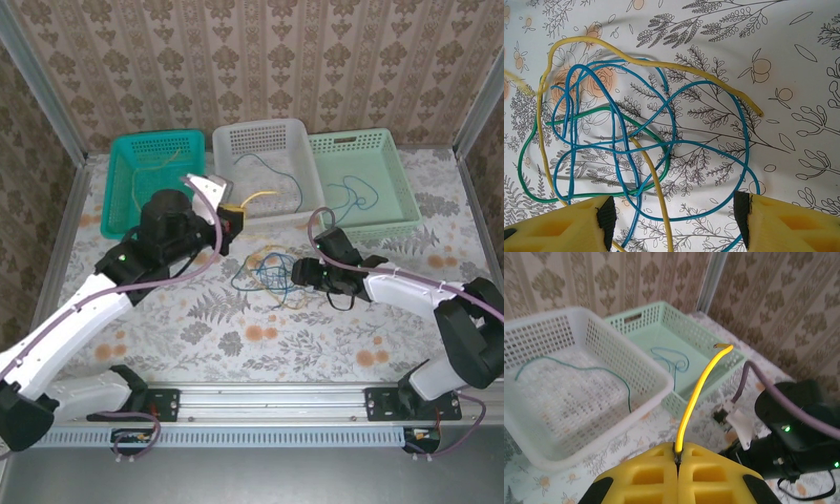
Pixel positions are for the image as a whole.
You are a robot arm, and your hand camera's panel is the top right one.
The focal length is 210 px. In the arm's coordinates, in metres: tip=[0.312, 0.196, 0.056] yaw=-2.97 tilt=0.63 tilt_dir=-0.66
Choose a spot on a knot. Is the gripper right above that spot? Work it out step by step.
Knot: at (625, 142)
Spot straight below the gripper: (704, 181)
Error right in the image ≈ -0.051 m
Error up in the image ≈ 0.025 m
Image right, in the arm's axes = (cos(yaw), sin(yaw)) = (cos(-2.97), sin(-2.97)) = (-0.985, -0.171)
Image up, in the arm's axes = (-sin(yaw), cos(yaw)) = (0.171, -0.985)
Move = error right × image right + error up × image up = -0.051 × (-0.985, -0.171) + 0.025 × (0.171, -0.985) = (0.055, -0.016) m
Target = tip + move = (0.312, 0.196) + (0.055, -0.016) = (0.367, 0.180) m
Distance to move = √(0.055² + (-0.016)²) = 0.057 m
Lined up (within 0.02 m)? 0.057 ≥ 0.02, so no
